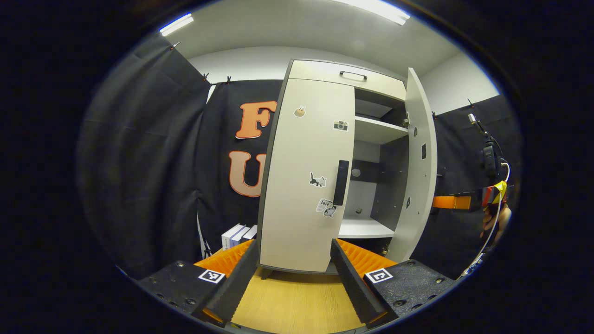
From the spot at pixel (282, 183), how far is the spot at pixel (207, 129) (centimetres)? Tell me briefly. I'd say 82.9 centimetres.
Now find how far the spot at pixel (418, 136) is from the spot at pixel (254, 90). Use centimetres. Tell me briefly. Somewhere around 105.0 centimetres.
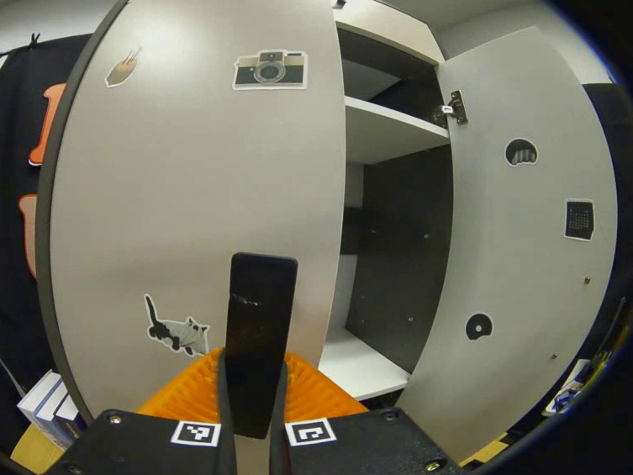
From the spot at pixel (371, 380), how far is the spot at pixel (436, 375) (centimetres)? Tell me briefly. I'd say 11.4 centimetres.
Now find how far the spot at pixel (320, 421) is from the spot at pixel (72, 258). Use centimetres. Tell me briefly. Somewhere around 23.7 centimetres.
